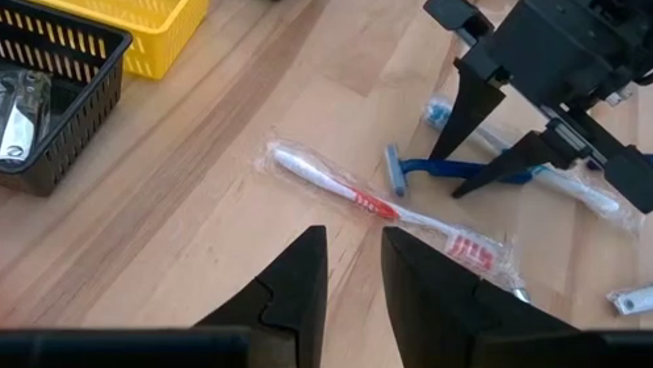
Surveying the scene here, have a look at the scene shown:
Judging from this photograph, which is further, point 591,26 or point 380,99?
point 380,99

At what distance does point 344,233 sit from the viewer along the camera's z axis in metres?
0.273

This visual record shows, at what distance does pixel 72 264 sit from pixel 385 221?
0.187m

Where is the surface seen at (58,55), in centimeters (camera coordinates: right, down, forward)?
(-17.8, -8.5, 27.4)

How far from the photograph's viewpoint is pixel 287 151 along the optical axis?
0.972 ft

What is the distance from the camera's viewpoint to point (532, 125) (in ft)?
1.192

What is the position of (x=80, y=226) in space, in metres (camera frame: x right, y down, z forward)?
(-0.141, 0.024, 0.241)

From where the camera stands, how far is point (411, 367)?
0.085 metres

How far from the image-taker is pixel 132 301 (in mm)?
225

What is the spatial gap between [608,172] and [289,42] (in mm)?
252

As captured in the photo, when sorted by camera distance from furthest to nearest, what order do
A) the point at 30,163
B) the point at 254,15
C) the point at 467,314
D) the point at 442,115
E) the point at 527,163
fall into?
the point at 254,15
the point at 442,115
the point at 527,163
the point at 30,163
the point at 467,314

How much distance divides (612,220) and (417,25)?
0.779 ft

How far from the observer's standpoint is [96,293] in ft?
0.732

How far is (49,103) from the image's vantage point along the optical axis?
0.894ft

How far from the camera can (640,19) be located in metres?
0.209

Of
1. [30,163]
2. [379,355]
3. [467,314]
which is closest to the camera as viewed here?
[467,314]

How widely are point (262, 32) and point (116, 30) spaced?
13.5 cm

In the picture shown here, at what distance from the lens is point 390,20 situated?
1.329ft

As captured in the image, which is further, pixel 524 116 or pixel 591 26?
pixel 524 116

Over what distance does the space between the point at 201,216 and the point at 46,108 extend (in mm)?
127

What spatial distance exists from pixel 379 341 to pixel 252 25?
27.2cm

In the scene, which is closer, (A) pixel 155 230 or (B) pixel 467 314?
(B) pixel 467 314

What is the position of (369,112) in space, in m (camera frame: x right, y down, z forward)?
(0.034, -0.056, 0.335)
